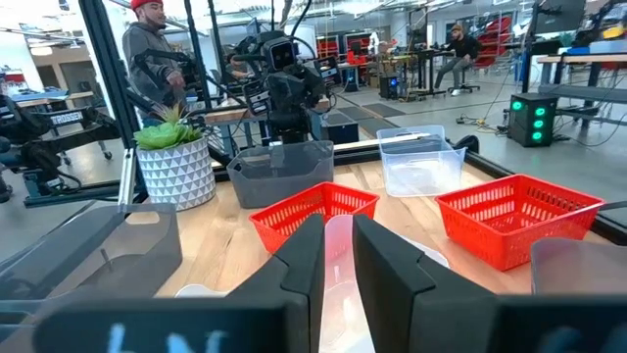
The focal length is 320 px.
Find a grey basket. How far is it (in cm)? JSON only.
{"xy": [272, 172], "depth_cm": 62.0}
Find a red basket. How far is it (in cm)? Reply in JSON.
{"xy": [516, 210], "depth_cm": 46.5}
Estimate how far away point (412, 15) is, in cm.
466.7
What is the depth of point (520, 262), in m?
0.362
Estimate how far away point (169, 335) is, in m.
0.037
